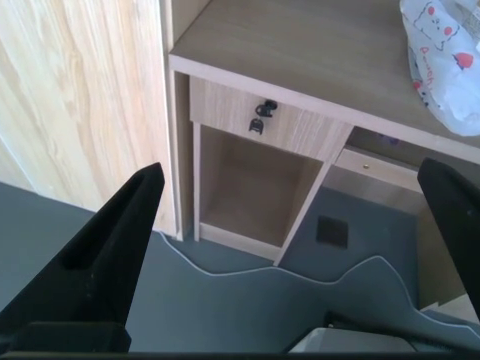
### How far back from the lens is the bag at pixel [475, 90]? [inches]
The bag at pixel [475, 90] sits about 18.9 inches away.

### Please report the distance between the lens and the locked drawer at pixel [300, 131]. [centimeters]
58.8 centimeters or so.

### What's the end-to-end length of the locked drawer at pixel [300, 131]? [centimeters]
It's 28.7 centimeters long.

